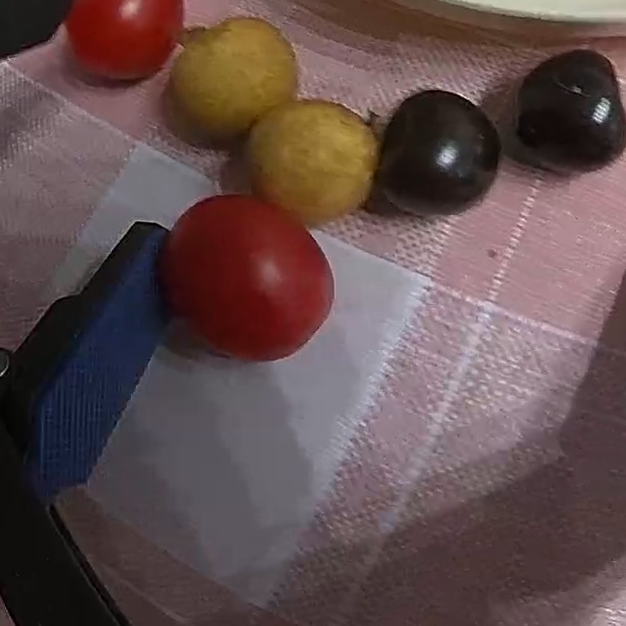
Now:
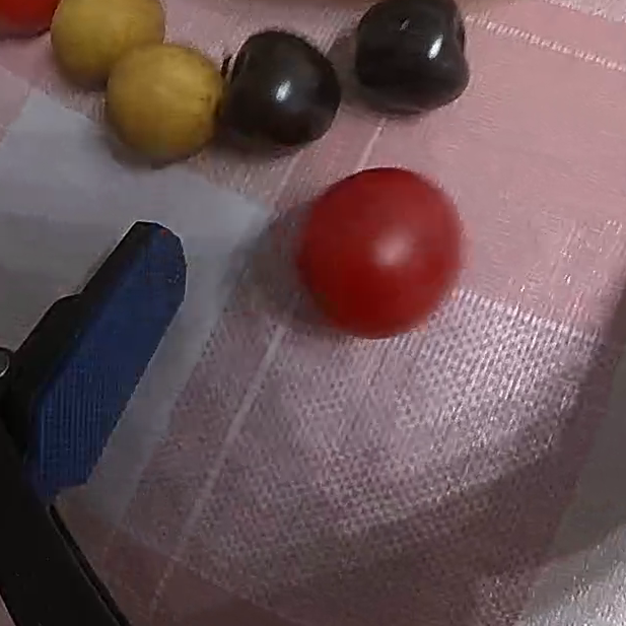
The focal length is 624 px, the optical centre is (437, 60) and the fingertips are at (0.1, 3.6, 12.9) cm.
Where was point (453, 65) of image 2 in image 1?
[617, 128]
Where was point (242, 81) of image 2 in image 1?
[405, 143]
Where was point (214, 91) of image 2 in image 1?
[371, 153]
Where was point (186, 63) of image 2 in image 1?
[342, 123]
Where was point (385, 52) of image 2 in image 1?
[551, 114]
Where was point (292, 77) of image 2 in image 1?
[456, 140]
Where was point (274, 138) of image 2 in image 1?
[430, 200]
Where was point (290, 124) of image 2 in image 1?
[453, 187]
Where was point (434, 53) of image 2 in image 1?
[601, 116]
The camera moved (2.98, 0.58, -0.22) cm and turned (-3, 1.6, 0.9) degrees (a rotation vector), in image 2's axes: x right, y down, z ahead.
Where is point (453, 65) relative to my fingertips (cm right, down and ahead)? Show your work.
In image 1: (617, 128)
Lens distortion: small
With the camera's turn undone = (617, 128) rotated by (3, -1.6, -0.9) degrees = (598, 92)
Parallax in x = 598 − 453 = 145 px
Pixels from centre = 598 − 437 = 161 px
Depth = (focal length × move right − pixels from centre × move ahead) ÷ parallax = (624 × 2.98 − 161 × (-0.22)) ÷ 145 = (1859.52 − (-35.42)) ÷ 145 = 1894.94 ÷ 145 = 13.1 cm
Right of the camera = (x − centre x) × depth ÷ focal length = (453 − 437) × 13.1 ÷ 624 = 0.3 cm
Down from the camera = (y − centre y) × depth ÷ focal length = (65 − 60) × 13.1 ÷ 624 = 0.1 cm
From the fingertips = (right, down, depth) − fingertips = (0.3, 0.1, 13.1) − (0.1, 3.6, 12.9) = (0.2, -3.5, 0.2) cm
Would the fingertips close on that exact spot? no
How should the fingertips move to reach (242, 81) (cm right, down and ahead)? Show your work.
In image 1: (405, 143)
Lens distortion: small
With the camera's turn undone = (405, 143) rotated by (3, -1.6, -0.9) degrees = (389, 111)
Parallax in x = 389 − 242 = 147 px
Pixels from centre = 389 − 437 = -48 px
Depth = (focal length × move right − pixels from centre × move ahead) ÷ parallax = (624 × 2.98 − (-48) × (-0.22)) ÷ 147 = (1859.52 − 10.56) ÷ 147 = 1848.96 ÷ 147 = 12.6 cm
Right of the camera ≈ -4.1 cm
Down from the camera ≈ 0.4 cm
From the fingertips = (right, down, depth) − fingertips = (-4.1, 0.4, 12.6) − (0.1, 3.6, 12.9) = (-4.2, -3.2, -0.3) cm
Would the fingertips close on that exact spot? no
